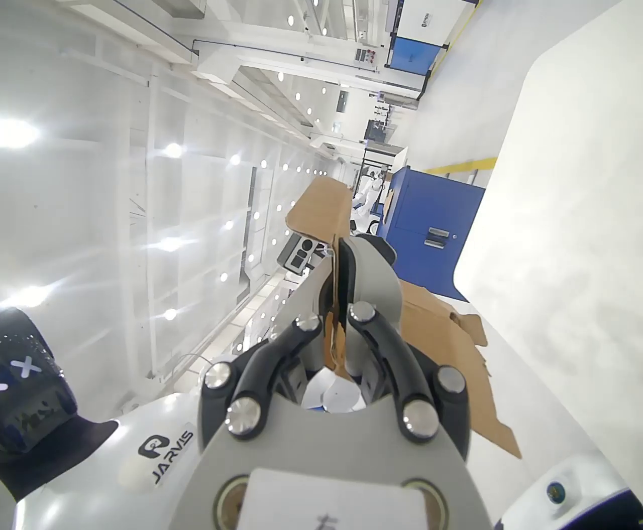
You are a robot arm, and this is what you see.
Question: Would you say point (584, 408) sits under 0.2m away from the camera? Write 1 for yes and 0 for no.
Answer: 0

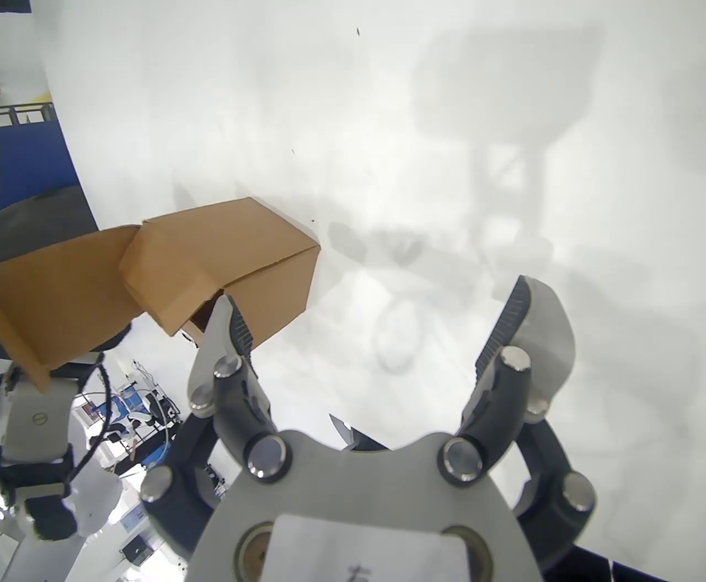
Question: Would you say point (216, 424) sits under 0.03m away from the camera? Write 1 for yes and 0 for no.
Answer: 0

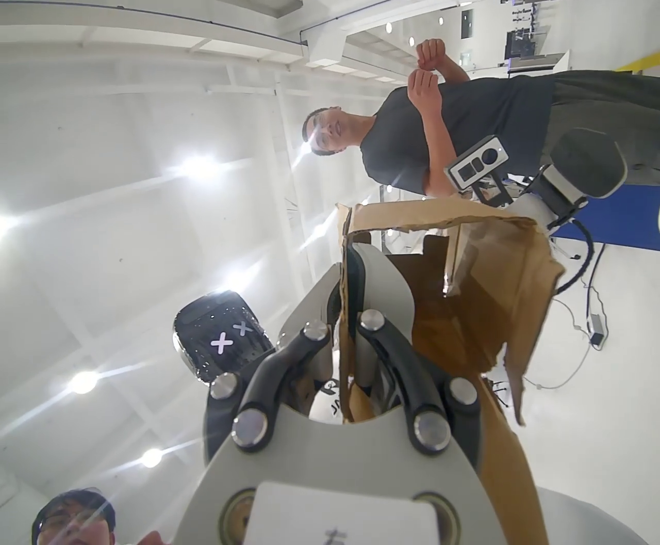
Question: Would you say point (433, 298) sits under 0.09m away from the camera? Write 1 for yes and 0 for no.
Answer: 0

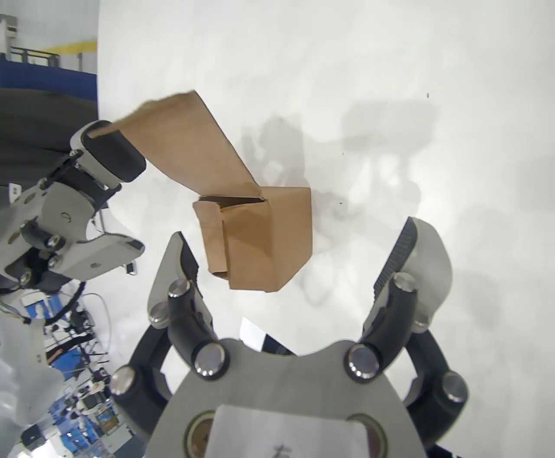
Question: Would you say point (178, 414) sits under 0.022m away from the camera? Write 1 for yes and 0 for no.
Answer: 0

